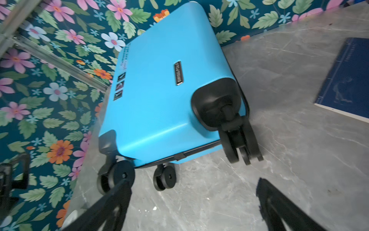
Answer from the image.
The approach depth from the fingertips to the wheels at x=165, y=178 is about 18.1 cm.
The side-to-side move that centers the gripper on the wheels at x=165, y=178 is 7.1 cm left.
